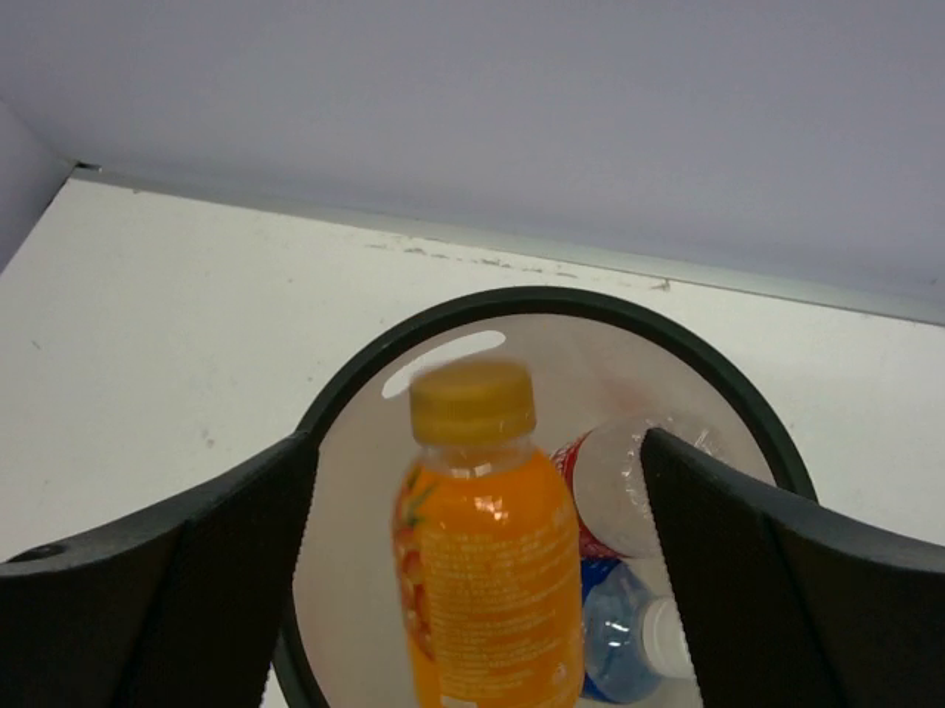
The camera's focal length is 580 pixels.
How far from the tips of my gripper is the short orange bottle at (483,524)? The straight-line distance between the gripper tips and the short orange bottle at (483,524) is 2.7 centimeters.
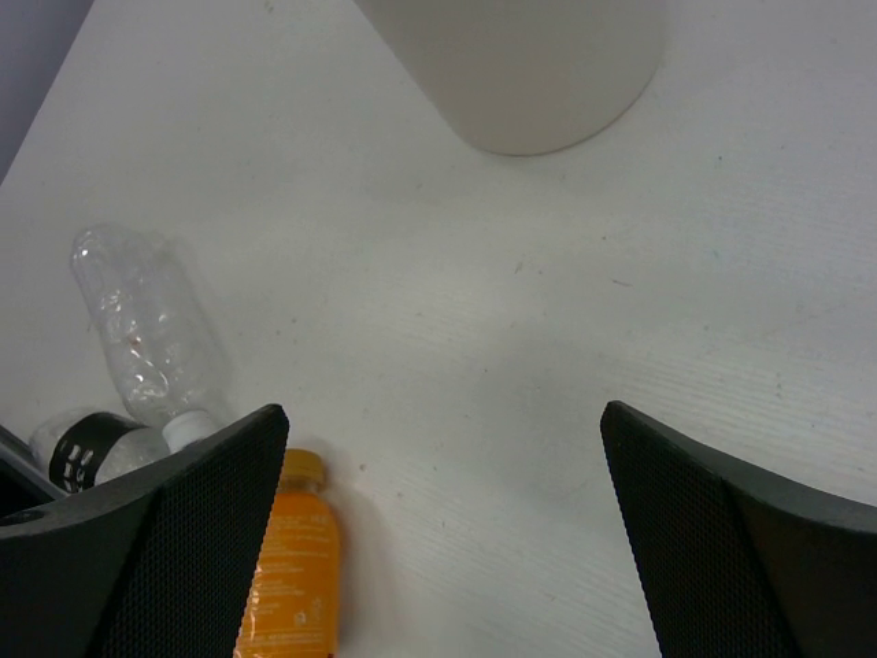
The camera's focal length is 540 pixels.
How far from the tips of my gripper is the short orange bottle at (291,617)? The straight-line distance between the gripper tips and the short orange bottle at (291,617) is 19.2 centimeters.
